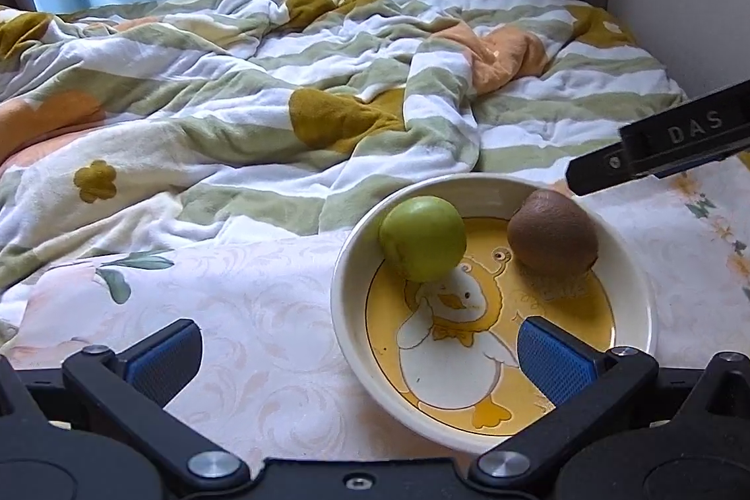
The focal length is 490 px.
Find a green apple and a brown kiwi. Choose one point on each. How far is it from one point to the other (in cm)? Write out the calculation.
Green apple: pixel (423, 230), depth ~ 28.9 cm
Brown kiwi: pixel (551, 233), depth ~ 29.5 cm
Gap in the image plane ~ 8.4 cm
Depth gap = 29.5 - 28.9 = 0.6 cm
Distance = sqrt(gap in the image plane**2 + depth gap**2) = sqrt(8.4**2 + 0.6**2) = 8.4 cm
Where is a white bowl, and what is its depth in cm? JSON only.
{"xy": [478, 194], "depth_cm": 34.1}
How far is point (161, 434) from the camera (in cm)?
6.6
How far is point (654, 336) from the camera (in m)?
0.245
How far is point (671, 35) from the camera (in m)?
0.972
